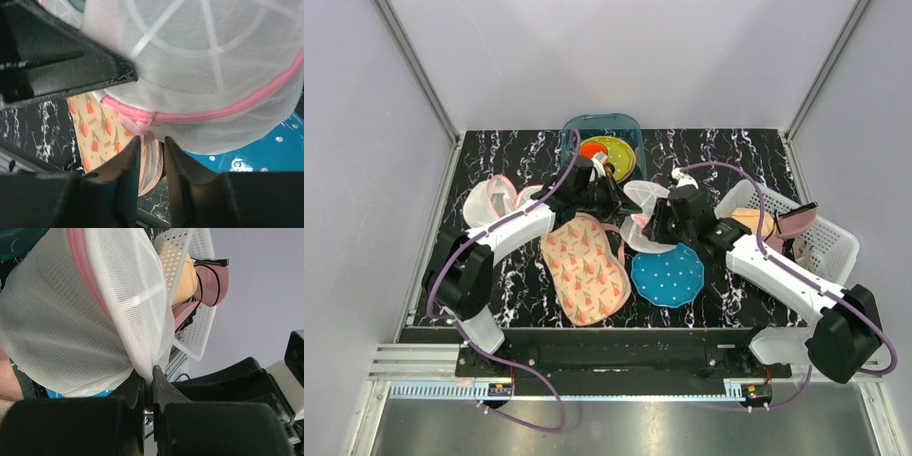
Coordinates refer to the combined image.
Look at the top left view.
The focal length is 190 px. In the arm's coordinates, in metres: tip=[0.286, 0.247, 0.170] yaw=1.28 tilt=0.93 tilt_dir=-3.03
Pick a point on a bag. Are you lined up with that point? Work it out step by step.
Bag: pixel (213, 71)
Where the gripper would land if lowered straight down: (151, 140)
Offset right in the picture ≈ 0.049 m
Offset up in the picture ≈ 0.048 m
Picture right, in the arm's axes = (cos(yaw), sin(yaw)) = (cos(1.28), sin(1.28)) = (0.287, 0.958)
Picture up, in the arm's axes = (-sin(yaw), cos(yaw)) = (-0.958, 0.287)
Move = offset right × picture right + offset up × picture up = 0.049 × (0.287, 0.958) + 0.048 × (-0.958, 0.287) = (-0.032, 0.061) m
New position = tip + move = (0.286, 0.247) + (-0.032, 0.061) = (0.254, 0.308) m
Distance to move = √((-0.032)² + 0.061²) = 0.069 m
Lined up (within 0.02 m)? 0.069 ≥ 0.02, so no
